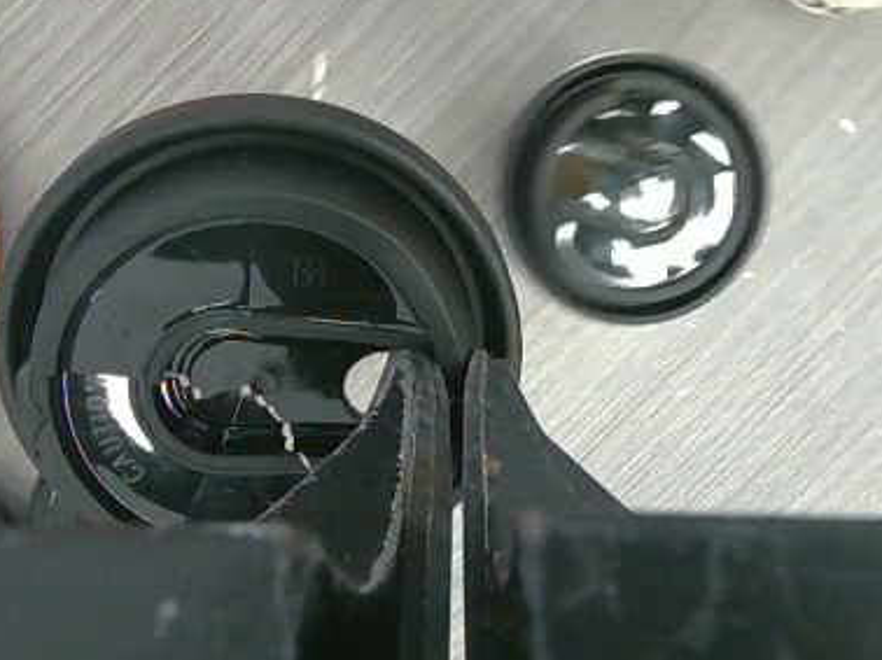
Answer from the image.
[INFO] the black plastic lid @ column 635, row 169 width: 3.2 inches.
[INFO] depth to the black plastic lid @ column 635, row 169: 11.5 inches.
